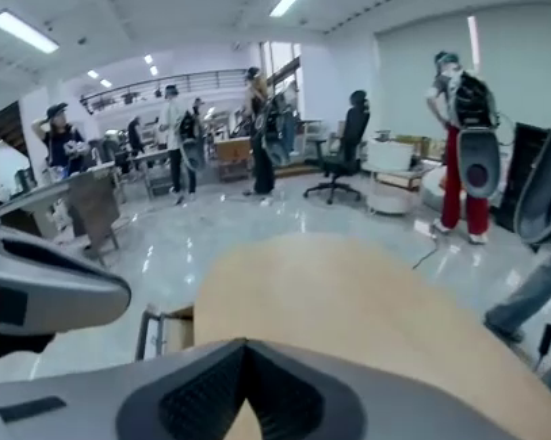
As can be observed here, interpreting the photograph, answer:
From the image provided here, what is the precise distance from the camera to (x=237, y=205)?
238.8 centimetres

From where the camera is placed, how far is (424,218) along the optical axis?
1.810 metres

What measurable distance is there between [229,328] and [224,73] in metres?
5.409

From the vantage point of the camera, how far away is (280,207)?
2.211m

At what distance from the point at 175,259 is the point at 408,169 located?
80.58 inches

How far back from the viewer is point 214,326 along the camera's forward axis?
0.324 metres

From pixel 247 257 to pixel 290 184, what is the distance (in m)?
2.667

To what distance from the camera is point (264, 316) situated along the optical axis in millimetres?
349

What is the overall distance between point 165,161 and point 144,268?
8.241ft

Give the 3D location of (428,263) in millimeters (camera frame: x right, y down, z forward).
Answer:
(998, 256, 1168)

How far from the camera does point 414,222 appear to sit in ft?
5.704

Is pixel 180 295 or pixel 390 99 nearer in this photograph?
pixel 180 295

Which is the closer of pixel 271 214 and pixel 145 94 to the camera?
pixel 271 214

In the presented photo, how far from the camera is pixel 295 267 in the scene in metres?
0.486

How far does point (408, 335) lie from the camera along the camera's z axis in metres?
0.286

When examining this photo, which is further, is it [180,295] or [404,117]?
[404,117]

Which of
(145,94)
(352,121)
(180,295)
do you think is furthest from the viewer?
(145,94)

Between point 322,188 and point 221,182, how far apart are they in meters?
1.938

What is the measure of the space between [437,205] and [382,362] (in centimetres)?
237.5

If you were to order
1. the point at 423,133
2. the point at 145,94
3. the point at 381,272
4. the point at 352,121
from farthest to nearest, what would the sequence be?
the point at 145,94
the point at 423,133
the point at 352,121
the point at 381,272

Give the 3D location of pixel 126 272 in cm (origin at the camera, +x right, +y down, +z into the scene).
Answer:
(-107.2, 36.7, 121.5)

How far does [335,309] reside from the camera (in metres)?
0.356

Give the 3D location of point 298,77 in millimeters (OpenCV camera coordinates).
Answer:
(659, -3652, 4801)
